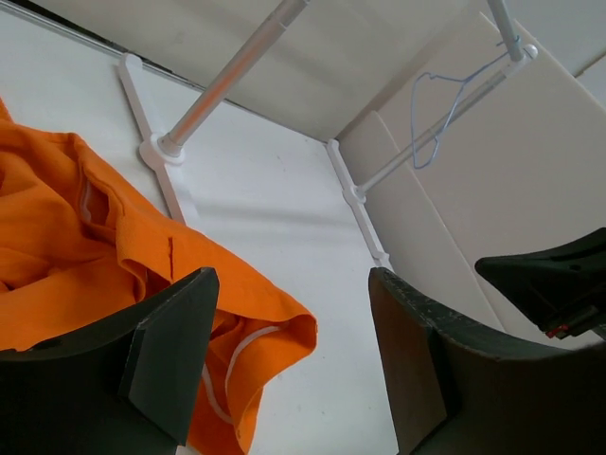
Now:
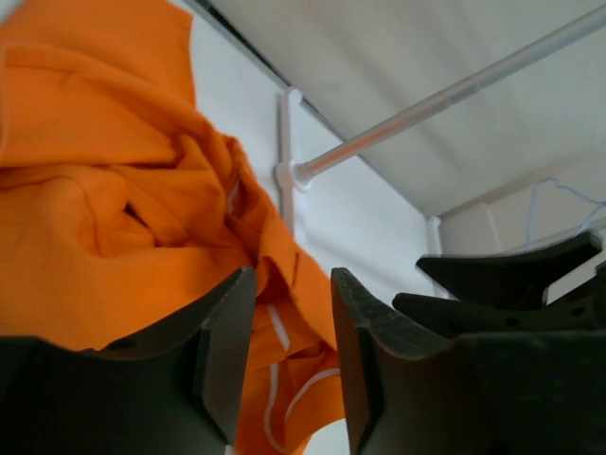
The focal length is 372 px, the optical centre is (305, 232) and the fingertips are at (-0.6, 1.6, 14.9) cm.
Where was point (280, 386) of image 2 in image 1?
[211, 366]
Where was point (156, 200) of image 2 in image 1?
out of view
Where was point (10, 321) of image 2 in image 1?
out of view
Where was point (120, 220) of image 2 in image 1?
out of view
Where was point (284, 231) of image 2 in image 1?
[147, 222]
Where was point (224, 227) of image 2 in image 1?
[86, 238]
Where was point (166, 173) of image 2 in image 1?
out of view
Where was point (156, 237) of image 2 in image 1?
[3, 279]
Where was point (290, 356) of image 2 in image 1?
[210, 339]
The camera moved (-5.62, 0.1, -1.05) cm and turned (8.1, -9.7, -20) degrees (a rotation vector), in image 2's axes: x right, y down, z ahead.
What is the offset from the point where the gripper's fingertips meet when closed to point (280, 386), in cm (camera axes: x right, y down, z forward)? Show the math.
Match in image 1: (211, 366)
Lens distortion: small
With the camera's turn undone = (211, 366) rotated by (-8.1, 9.7, 20) degrees = (222, 390)
Parallax in x = 222 - 280 = -58 px
Pixels from centre = 222 - 305 = -83 px
Depth = (focal length * move right - pixels from centre * move ahead) / parallax = (372 * (-5.62) - (-83) * (-1.05)) / (-58) = (-2090.64 - 87.15) / (-58) = -2177.79 / (-58) = 37.5 cm
Right of the camera = (x - centre x) * depth / focal length = (280 - 305) * 37.5 / 372 = -2.5 cm
Down from the camera = (y - centre y) * depth / focal length = (386 - 232) * 37.5 / 372 = 15.5 cm
Offset = (right, down, depth) - fingertips = (-2.5, 15.5, 37.5) - (-0.6, 1.6, 14.9) = (-1.9, 13.9, 22.6) cm
If I closed now, would that point be between the fingertips? no
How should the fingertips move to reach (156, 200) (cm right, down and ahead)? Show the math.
Match in image 1: out of view, so can't triangulate
Depth by eye ≈ 32.0 cm
Right of the camera = (x - centre x) * depth / focal length = (156 - 305) * 32.0 / 372 = -12.8 cm
Down from the camera = (y - centre y) * depth / focal length = (200 - 232) * 32.0 / 372 = -2.8 cm
Offset = (right, down, depth) - fingertips = (-12.8, -2.8, 32.0) - (-0.6, 1.6, 14.9) = (-12.2, -4.4, 17.1) cm
If I closed now, would that point be between the fingertips? no
